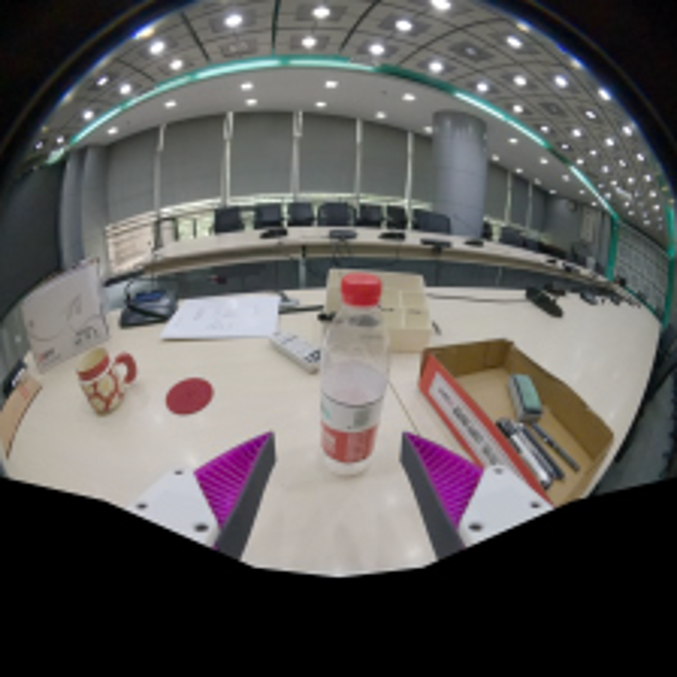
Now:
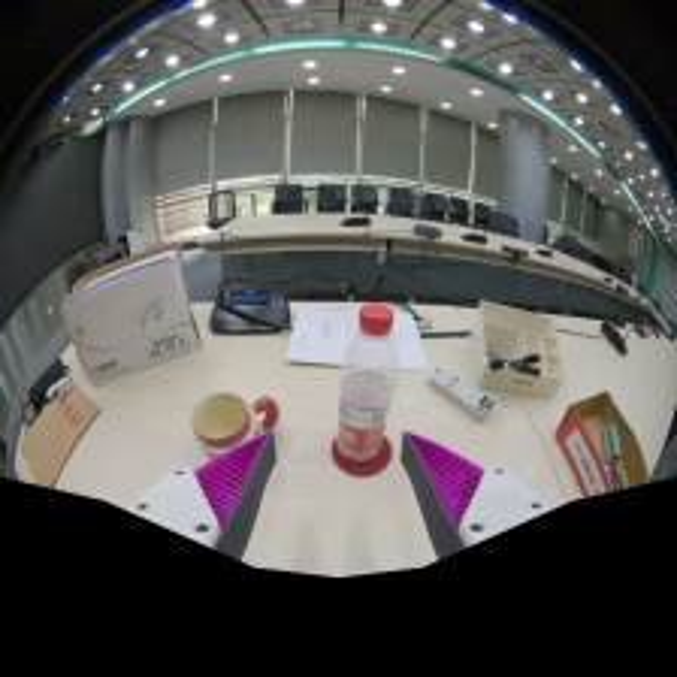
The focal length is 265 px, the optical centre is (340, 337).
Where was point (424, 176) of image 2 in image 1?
[360, 188]
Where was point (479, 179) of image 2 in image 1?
[415, 186]
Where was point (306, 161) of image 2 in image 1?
[245, 183]
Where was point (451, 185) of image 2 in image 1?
[388, 195]
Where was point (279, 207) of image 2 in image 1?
[218, 229]
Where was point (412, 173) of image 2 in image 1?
[348, 186]
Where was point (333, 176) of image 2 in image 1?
[271, 196]
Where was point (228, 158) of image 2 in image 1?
[172, 184]
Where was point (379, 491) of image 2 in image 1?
[191, 425]
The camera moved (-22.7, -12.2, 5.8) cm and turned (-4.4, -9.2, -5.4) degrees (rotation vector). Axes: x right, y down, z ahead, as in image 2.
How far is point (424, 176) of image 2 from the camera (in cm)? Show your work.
Match in image 1: (360, 188)
Lens distortion: too large to triangulate
Depth ~ 446.4 cm
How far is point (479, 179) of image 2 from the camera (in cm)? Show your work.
Match in image 1: (415, 186)
Lens distortion: too large to triangulate
Depth ~ 452.0 cm
